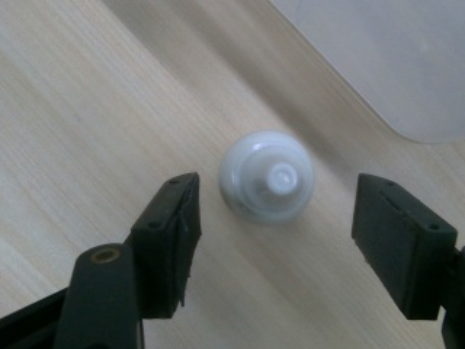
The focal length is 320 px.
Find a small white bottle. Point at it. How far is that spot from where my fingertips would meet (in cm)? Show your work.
Where the fingertips would meet: at (272, 192), depth ≈ 11.2 cm
Small white bottle: at (266, 173), depth ≈ 13.8 cm
Ahead = object depth - fingertip depth = 13.8 - 11.2 = 2.6 cm
Right of the fingertips ≈ -0.1 cm
Down from the fingertips ≈ -0.7 cm
Distance = √(ahead² + right² + down²) = √(2.6² + (-0.1)² + (-0.7)²) = 2.7 cm
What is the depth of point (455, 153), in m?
0.152
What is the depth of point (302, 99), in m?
0.149
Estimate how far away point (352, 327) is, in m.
0.151
